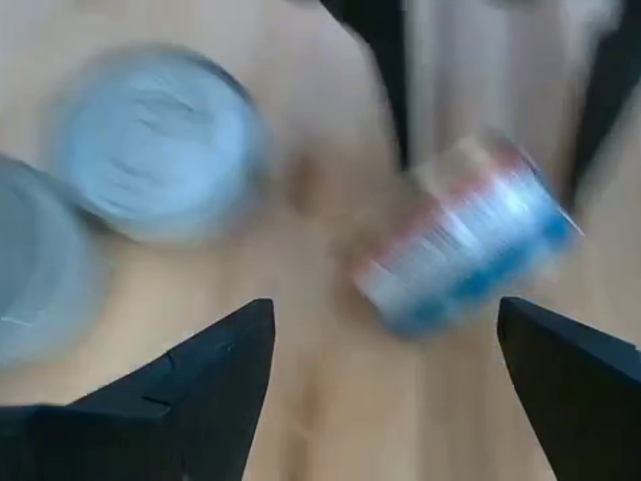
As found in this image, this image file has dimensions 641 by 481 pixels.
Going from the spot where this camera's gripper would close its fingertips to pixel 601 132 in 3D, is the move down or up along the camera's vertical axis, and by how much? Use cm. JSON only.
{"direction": "up", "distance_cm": 5.5}

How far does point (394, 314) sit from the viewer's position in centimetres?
14.2

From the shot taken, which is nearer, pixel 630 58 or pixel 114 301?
pixel 630 58

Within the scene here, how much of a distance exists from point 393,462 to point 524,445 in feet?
0.195

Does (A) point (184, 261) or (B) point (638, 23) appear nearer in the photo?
(B) point (638, 23)

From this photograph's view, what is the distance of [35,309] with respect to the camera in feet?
0.553

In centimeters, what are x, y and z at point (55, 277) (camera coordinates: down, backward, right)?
(1.4, -17.3, -10.1)

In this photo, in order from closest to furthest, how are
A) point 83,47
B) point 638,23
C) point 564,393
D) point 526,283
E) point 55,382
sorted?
point 564,393, point 638,23, point 55,382, point 526,283, point 83,47

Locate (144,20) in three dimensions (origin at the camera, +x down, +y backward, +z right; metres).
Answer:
(-0.123, -0.248, -0.098)

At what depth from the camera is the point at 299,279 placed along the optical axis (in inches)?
8.07

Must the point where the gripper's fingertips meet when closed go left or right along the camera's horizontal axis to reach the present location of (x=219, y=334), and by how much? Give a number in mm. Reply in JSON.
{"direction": "left", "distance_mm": 38}

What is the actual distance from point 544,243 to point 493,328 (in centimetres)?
8.0

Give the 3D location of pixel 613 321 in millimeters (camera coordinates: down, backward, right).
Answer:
(40, -203, 145)

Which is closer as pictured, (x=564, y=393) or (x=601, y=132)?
(x=564, y=393)

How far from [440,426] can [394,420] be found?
20 mm

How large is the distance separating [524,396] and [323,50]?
21.6cm

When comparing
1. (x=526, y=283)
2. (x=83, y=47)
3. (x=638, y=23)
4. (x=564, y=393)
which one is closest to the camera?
(x=564, y=393)

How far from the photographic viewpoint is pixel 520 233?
12.9 cm

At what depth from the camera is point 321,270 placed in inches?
8.13

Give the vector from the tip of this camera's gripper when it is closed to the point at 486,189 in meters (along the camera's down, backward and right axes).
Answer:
(-0.034, -0.021, 0.032)

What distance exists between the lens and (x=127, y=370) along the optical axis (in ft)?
0.624

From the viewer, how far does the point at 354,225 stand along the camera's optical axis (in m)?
0.214

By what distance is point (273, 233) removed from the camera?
0.695 ft

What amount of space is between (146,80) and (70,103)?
0.108 ft

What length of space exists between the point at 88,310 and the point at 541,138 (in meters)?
0.245

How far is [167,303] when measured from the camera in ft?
0.654

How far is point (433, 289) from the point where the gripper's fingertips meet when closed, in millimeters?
33
